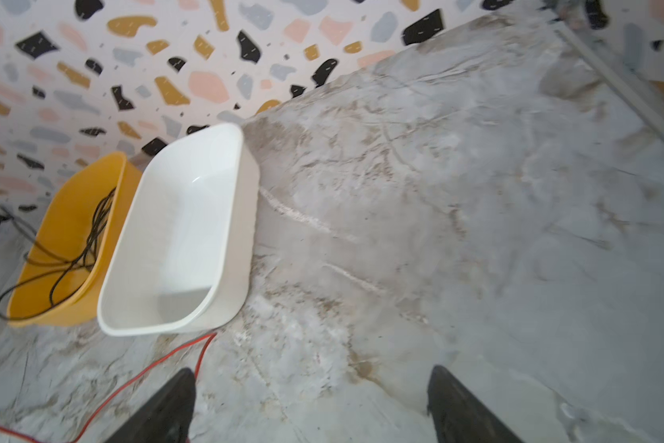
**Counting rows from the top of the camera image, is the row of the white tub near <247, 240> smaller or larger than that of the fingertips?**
The row number is smaller for the white tub near <247, 240>.

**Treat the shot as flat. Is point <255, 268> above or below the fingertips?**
In the shot, point <255, 268> is above the fingertips.

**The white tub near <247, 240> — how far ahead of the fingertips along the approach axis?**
Close to 20.5 cm.

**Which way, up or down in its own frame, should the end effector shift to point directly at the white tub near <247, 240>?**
Move the gripper down.

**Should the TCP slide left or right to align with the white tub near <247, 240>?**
For the white tub near <247, 240>, it's left.

